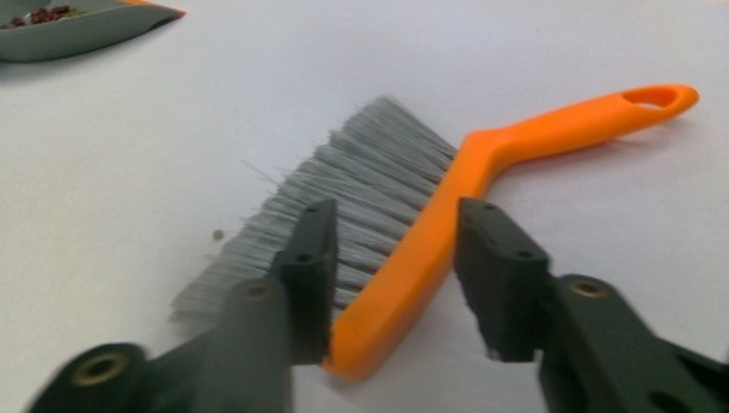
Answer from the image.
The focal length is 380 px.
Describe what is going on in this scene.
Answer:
A hand brush with an orange handle and grey bristles lies on a plain white surface, with two dark gripper fingers reaching toward it from the bottom of the photo. In the top left corner, part of a grey container with an orange edge holds some small dark reddish bits. A tiny brown speck lies near the bristles.
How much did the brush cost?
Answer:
The photo can't show that.
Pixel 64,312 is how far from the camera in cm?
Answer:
about 14.7 cm
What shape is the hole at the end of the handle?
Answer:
A long oval.
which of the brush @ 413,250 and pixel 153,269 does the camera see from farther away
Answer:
pixel 153,269
